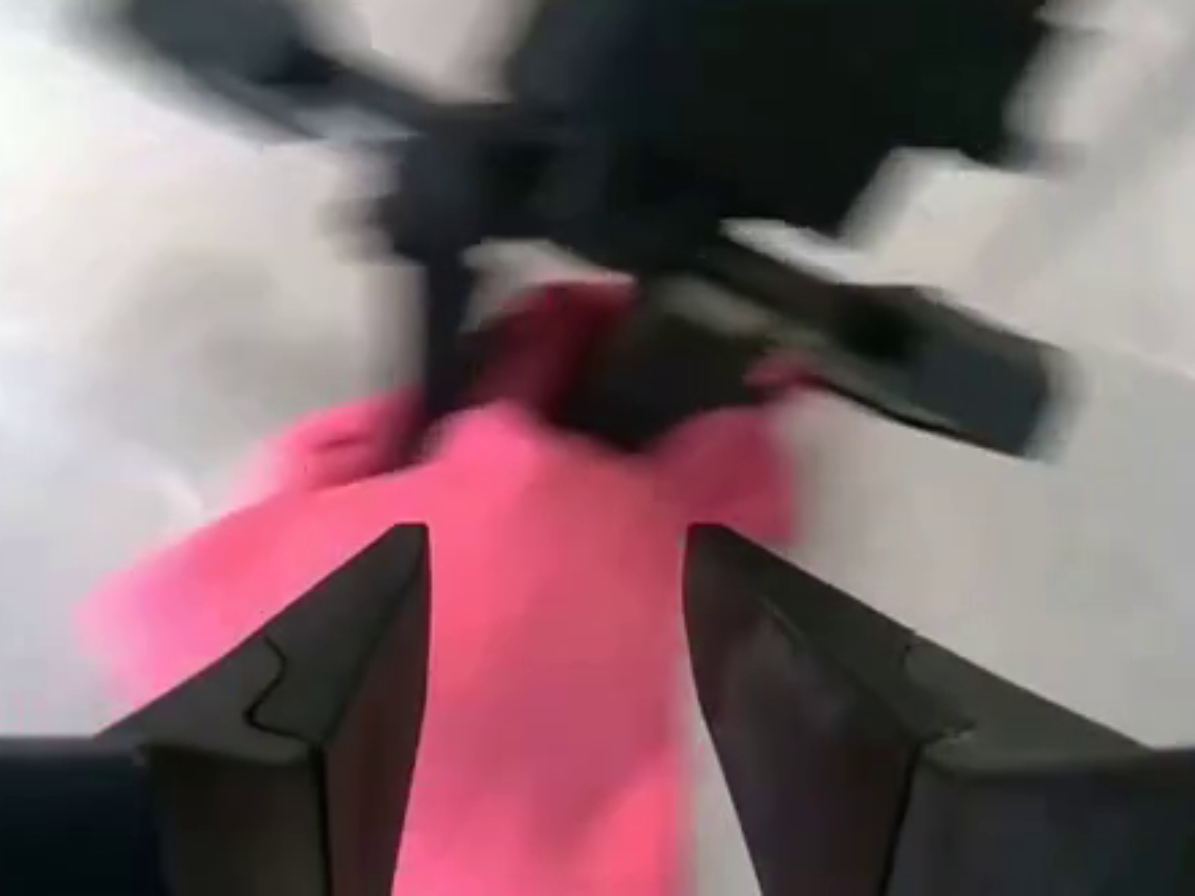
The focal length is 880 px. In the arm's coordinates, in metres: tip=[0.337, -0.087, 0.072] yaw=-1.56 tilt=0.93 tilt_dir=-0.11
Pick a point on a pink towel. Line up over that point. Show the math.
Pink towel: at (549, 777)
Spot straight below the gripper: (479, 719)
Gap right in the picture ≈ 0.015 m
Gap up in the picture ≈ -0.009 m
Picture right, in the arm's axes = (cos(yaw), sin(yaw)) = (cos(-1.56), sin(-1.56)) = (0.011, -1.000)
Picture up, in the arm's axes = (-sin(yaw), cos(yaw)) = (1.000, 0.011)
Move = gap right × picture right + gap up × picture up = 0.015 × (0.011, -1.000) + (-0.009) × (1.000, 0.011) = (-0.009, -0.015) m
New position = tip + move = (0.337, -0.087) + (-0.009, -0.015) = (0.328, -0.102) m
Distance to move = √((-0.009)² + (-0.015)²) = 0.017 m
Lined up already (within 0.02 m)? 0.017 < 0.02, so yes
